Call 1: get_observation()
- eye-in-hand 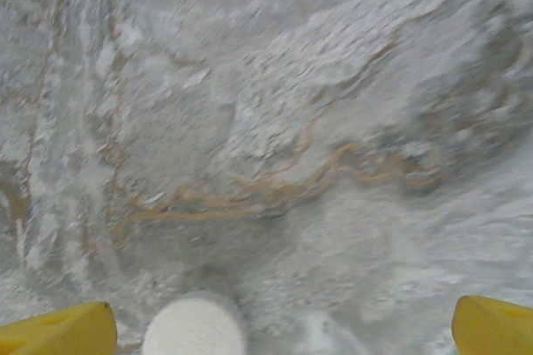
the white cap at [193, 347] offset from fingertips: left 35 mm, down 42 mm, forward 25 mm
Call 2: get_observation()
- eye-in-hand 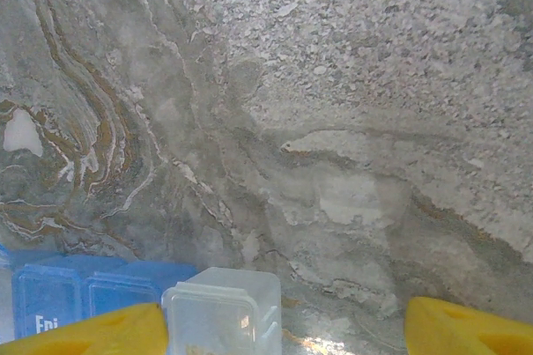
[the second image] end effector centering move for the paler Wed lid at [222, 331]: left 17 mm, down 2 mm
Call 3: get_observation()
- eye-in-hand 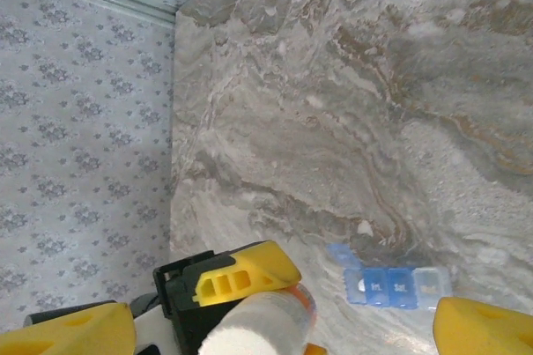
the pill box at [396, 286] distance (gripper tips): 285 mm
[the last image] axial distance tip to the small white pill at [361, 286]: 233 mm
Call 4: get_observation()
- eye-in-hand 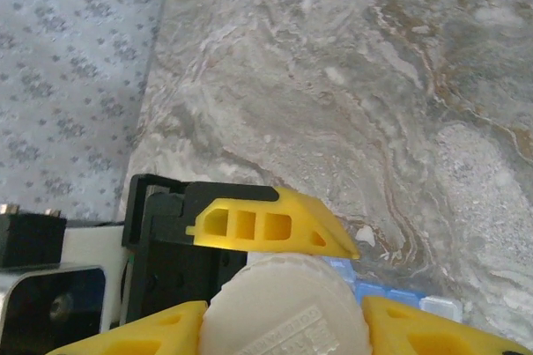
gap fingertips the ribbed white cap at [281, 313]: 14 mm
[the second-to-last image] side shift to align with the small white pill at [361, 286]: right 91 mm
